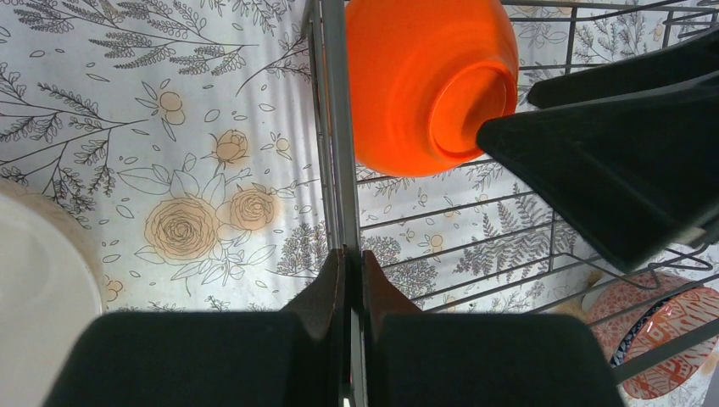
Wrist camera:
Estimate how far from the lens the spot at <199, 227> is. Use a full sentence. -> In this image, the depth of the spot at <199, 227> is roughly 21.5cm.
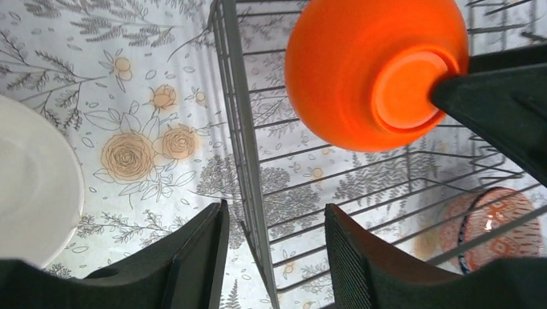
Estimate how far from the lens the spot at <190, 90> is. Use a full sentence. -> In this image, the depth of the spot at <190, 90> is roughly 29.1cm.
